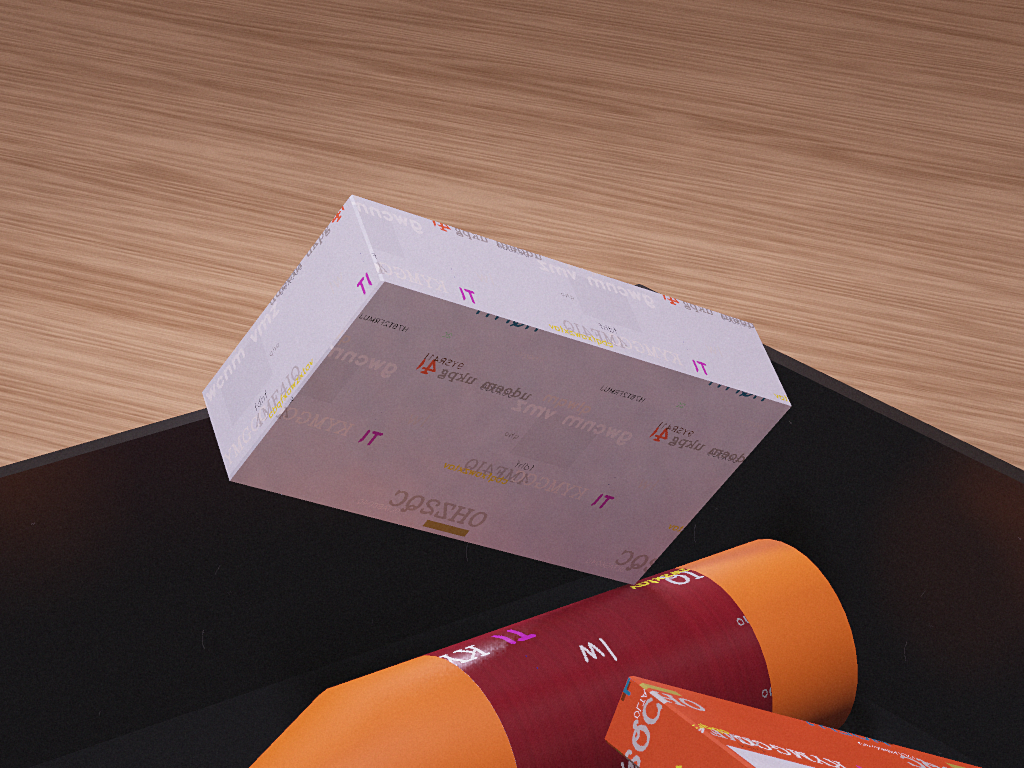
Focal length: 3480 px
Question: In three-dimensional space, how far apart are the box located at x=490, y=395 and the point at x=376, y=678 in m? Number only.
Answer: 0.11

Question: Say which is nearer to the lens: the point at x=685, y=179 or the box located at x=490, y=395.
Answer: box located at x=490, y=395

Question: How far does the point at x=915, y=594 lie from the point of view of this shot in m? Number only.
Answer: 1.27

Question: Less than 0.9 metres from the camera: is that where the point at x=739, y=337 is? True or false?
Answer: False.

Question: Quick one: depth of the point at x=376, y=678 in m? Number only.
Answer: 1.16

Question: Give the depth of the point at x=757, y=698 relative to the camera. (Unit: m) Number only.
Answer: 1.21

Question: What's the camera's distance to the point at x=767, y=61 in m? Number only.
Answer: 2.00

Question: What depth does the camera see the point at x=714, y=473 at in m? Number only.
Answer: 1.20

